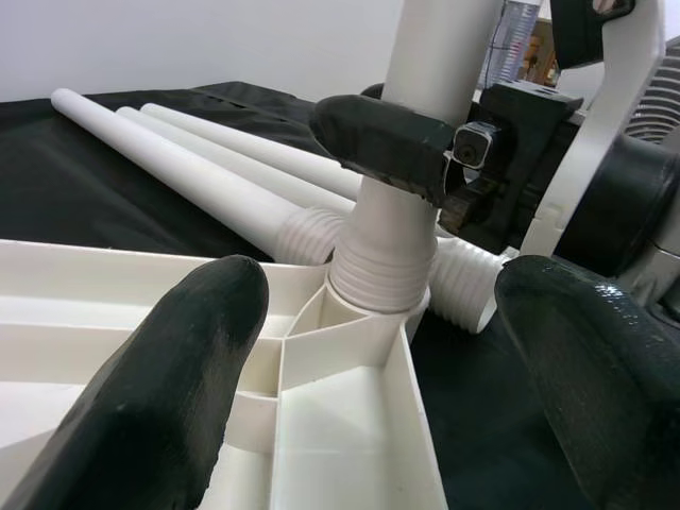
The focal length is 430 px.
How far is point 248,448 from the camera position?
16.9 centimetres

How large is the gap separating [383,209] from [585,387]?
12.6 centimetres

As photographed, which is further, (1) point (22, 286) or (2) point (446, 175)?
(1) point (22, 286)

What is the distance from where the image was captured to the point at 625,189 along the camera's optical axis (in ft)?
0.41

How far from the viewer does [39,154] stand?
362mm

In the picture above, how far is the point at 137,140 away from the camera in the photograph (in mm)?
360

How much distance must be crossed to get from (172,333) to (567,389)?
0.07 meters

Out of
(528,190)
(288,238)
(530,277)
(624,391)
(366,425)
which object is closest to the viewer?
(624,391)

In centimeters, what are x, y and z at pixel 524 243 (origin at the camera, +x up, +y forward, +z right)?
(0.3, 13.9, 5.8)

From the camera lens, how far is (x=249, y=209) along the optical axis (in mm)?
281

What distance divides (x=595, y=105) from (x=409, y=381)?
120mm

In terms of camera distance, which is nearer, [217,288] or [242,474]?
[217,288]

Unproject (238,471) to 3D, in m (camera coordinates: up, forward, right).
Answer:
(-0.082, 0.161, -0.040)

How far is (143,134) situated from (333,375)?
28.3 cm

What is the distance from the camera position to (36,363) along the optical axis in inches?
7.06

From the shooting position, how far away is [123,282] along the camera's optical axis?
0.22m

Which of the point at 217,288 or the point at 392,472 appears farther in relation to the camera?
the point at 392,472

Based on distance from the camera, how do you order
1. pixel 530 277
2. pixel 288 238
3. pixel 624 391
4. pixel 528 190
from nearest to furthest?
pixel 624 391
pixel 530 277
pixel 528 190
pixel 288 238

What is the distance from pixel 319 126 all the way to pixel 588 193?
0.10 metres

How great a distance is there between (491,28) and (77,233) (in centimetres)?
25.9

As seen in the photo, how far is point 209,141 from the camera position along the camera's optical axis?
1.291 ft

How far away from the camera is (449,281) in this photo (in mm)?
239

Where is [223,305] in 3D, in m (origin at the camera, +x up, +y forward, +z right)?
(-0.009, 0.077, -0.022)
